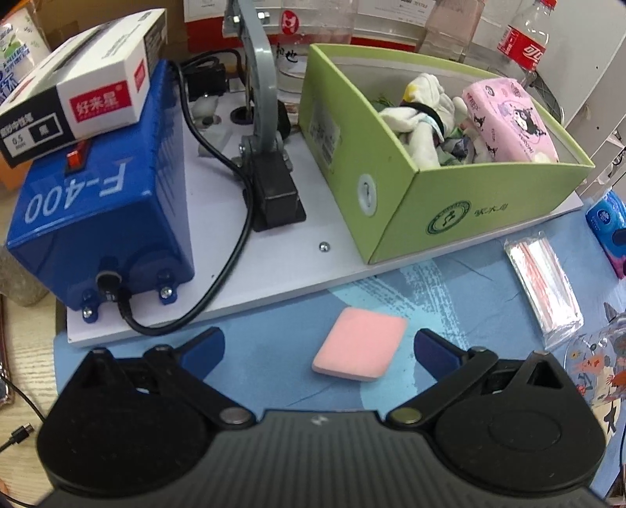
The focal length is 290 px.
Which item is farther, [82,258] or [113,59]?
[82,258]

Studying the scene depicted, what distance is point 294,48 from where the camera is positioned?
19.3 centimetres

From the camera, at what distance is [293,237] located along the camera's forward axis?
19.7 cm

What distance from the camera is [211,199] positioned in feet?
0.662

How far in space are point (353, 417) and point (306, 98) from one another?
9.26 inches

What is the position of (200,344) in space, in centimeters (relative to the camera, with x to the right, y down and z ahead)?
(-4.9, 3.3, 10.6)

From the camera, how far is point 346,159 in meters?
0.182

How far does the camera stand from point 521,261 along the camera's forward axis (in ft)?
0.755

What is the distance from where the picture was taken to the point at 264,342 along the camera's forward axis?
0.174 m

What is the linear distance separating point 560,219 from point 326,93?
34.0 centimetres

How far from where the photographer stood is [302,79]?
0.220 m

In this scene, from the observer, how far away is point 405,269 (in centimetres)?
21.6

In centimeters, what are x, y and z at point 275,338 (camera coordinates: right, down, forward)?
(-2.9, 4.9, 17.7)

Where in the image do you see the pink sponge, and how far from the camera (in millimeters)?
[360,344], 164 millimeters

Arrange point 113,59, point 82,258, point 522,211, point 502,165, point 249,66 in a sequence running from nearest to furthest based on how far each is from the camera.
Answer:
point 113,59
point 82,258
point 502,165
point 249,66
point 522,211

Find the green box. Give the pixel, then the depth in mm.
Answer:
[450, 207], 163 mm

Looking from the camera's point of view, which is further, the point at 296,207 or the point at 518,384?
the point at 296,207

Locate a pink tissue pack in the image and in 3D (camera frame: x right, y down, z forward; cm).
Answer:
[509, 125], at (15.8, -11.4, 18.9)

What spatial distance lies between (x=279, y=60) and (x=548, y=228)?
35.0 centimetres

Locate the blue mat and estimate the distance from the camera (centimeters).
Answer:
(274, 313), 18.4 centimeters

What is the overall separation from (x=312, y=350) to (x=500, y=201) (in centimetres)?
17.0
